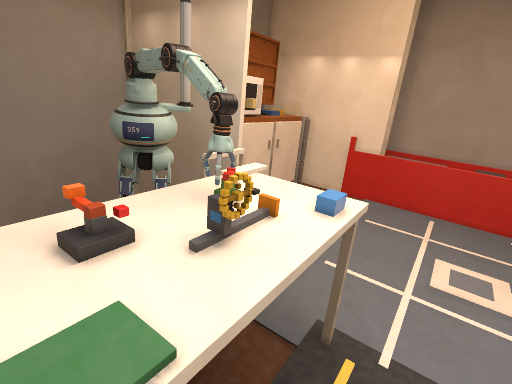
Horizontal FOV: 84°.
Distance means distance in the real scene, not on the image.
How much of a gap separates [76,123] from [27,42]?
55.9 cm

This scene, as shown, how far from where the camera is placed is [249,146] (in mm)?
2731

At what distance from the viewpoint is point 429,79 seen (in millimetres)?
3299

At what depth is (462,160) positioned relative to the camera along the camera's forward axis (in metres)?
3.280

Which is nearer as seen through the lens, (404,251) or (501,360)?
(501,360)

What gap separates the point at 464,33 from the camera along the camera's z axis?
3.035m

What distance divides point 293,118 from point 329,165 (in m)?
0.780

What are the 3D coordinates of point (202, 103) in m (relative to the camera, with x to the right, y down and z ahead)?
(-0.371, -0.614, 1.978)

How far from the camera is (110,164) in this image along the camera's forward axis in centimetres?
244.5

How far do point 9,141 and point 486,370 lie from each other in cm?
292.3

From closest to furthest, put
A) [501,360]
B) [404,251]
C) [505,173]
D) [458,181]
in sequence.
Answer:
[501,360] → [404,251] → [458,181] → [505,173]

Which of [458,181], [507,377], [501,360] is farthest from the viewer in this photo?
[458,181]

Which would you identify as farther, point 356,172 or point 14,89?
point 356,172

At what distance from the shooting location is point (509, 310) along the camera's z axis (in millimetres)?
1670

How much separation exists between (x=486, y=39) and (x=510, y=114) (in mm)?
814

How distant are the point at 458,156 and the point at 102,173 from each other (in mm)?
3752

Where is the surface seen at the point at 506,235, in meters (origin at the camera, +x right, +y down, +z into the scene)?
(2.388, 0.415, 2.717)

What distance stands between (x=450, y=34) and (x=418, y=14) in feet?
1.393

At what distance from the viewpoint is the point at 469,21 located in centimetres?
299.2

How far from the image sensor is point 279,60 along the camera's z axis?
373.5 cm

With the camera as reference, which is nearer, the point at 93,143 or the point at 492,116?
the point at 93,143

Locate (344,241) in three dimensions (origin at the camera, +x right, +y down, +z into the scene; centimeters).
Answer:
(36.1, 20.2, 116.3)

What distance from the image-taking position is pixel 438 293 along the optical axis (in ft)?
5.832
